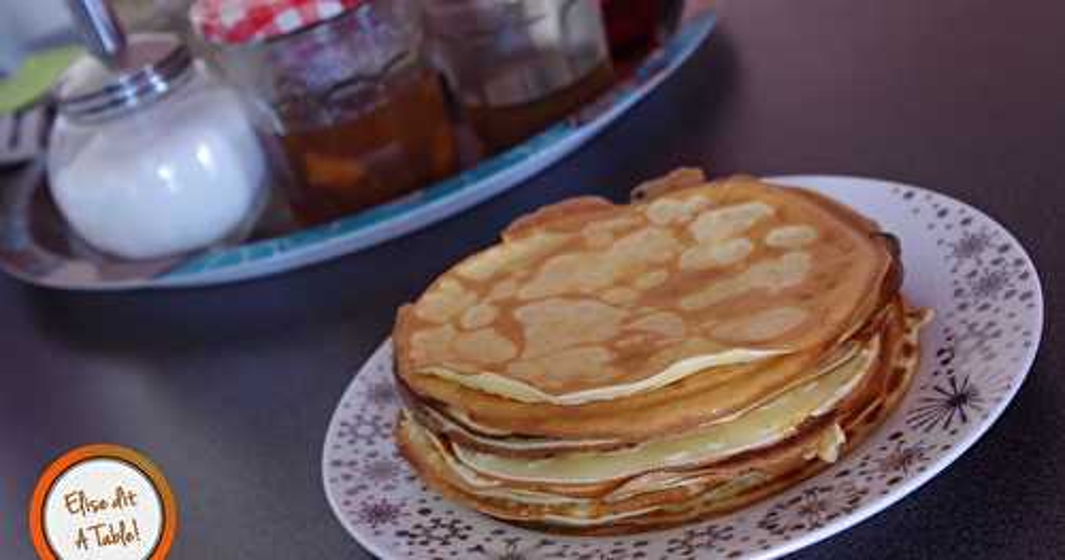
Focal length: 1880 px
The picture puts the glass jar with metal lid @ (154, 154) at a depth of 73.1 cm.
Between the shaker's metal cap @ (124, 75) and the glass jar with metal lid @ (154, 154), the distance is 3.3 cm.
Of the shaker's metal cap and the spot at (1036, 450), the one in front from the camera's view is the spot at (1036, 450).
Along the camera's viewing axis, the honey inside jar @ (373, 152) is 73.7 cm out.
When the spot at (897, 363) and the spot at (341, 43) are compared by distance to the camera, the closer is the spot at (897, 363).
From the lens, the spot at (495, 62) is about 75.4 cm away.
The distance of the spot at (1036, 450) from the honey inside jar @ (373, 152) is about 30.5 cm.
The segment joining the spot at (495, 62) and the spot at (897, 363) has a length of 26.5 cm.
